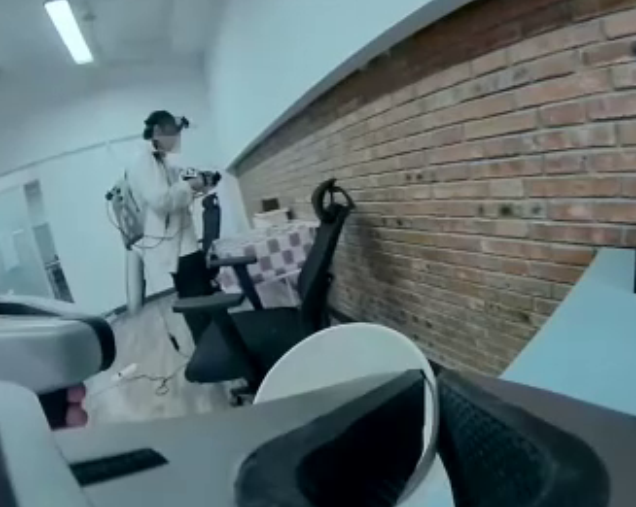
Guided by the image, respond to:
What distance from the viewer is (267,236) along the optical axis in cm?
191.4

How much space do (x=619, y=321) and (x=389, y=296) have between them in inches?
46.28

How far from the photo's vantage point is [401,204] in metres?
1.110

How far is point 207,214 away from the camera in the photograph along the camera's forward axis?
3325mm

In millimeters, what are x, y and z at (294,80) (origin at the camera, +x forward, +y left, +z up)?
(1358, 159, 835)

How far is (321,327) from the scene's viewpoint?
49.85 inches

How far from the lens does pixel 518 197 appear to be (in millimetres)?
632

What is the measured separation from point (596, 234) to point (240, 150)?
9.635ft

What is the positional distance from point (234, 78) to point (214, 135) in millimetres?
1698

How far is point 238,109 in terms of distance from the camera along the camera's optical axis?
8.353ft

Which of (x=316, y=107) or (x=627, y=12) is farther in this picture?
(x=316, y=107)

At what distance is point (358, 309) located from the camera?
1.836 metres

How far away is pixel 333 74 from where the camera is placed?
108.3cm

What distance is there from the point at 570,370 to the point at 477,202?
62.6cm

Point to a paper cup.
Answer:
(335,362)

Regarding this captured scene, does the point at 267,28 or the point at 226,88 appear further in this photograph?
the point at 226,88

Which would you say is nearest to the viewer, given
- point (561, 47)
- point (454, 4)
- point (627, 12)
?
point (627, 12)

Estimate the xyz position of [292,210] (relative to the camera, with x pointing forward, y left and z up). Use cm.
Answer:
(237.4, 20.3, 33.1)
